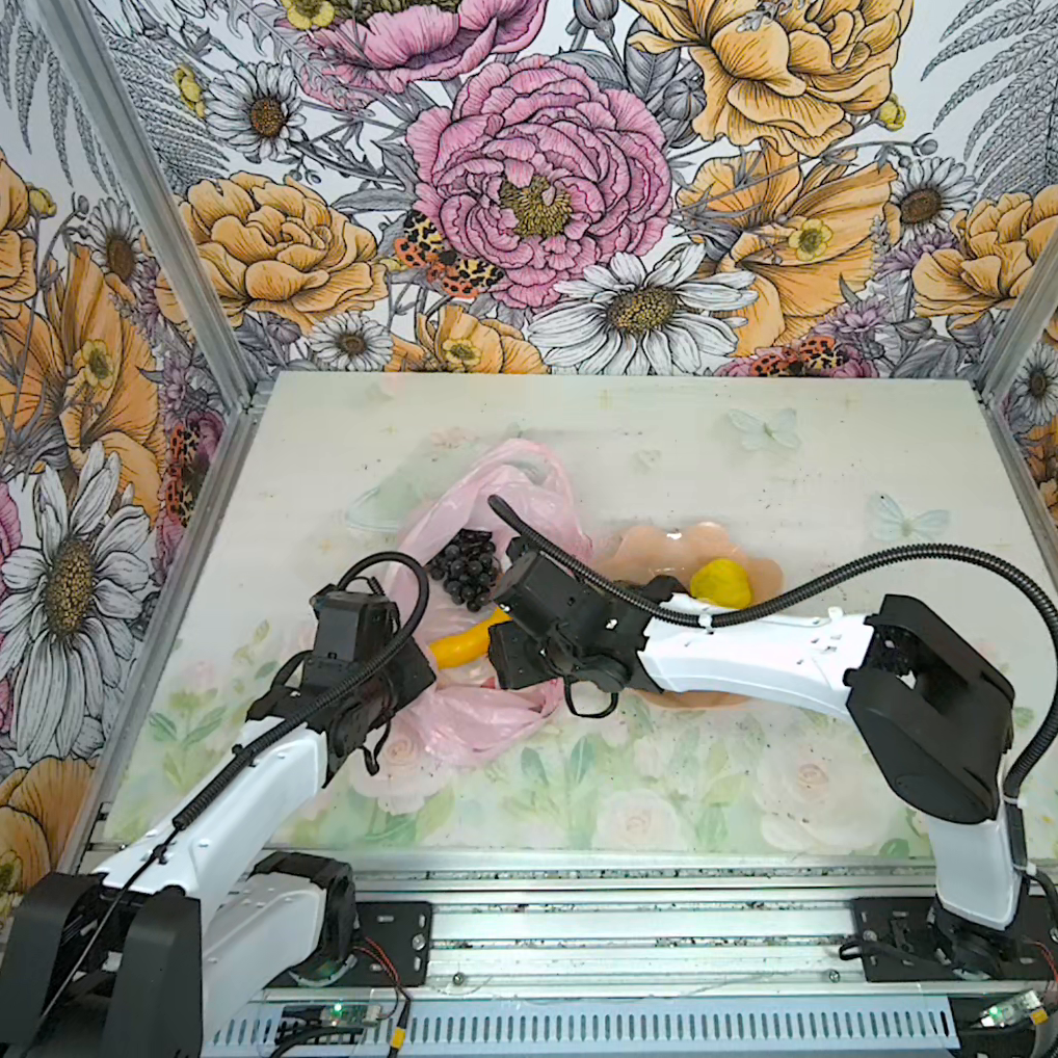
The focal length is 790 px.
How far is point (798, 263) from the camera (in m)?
1.114
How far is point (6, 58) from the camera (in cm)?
77.7
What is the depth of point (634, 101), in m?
0.939
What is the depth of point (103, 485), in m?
0.929
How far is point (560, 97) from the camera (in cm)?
93.4
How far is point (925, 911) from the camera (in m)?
0.766
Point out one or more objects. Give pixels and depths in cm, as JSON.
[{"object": "aluminium front rail", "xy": [657, 924], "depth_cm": 78.3}]
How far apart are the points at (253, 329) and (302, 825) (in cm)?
71.9
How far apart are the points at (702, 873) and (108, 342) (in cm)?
90.3
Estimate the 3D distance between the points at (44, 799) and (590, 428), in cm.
79.0
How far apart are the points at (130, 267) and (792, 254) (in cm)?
86.6
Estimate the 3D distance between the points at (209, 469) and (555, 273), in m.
0.598
